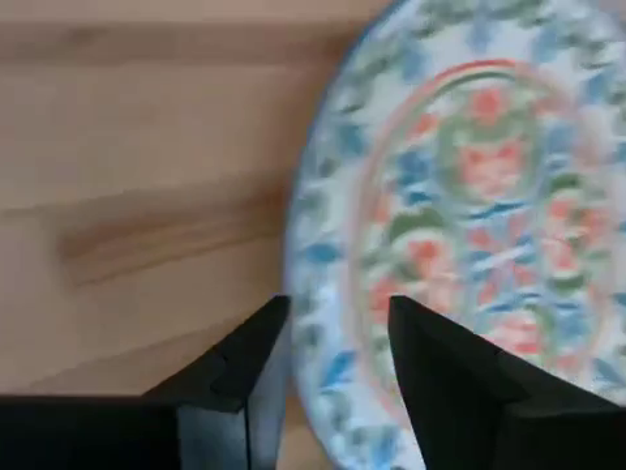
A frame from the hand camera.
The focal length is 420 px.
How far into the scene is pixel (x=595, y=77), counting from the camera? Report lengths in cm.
20.1
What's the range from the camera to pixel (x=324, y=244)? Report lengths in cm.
13.5
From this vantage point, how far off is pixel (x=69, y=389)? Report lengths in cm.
10.9
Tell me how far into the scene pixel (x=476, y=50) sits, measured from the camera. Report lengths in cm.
16.8
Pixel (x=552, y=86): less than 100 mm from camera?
no
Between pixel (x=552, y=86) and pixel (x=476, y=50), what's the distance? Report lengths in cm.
5.1
